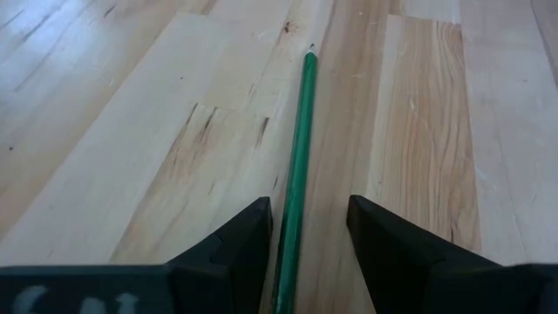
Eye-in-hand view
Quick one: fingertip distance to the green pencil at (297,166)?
0.017 metres
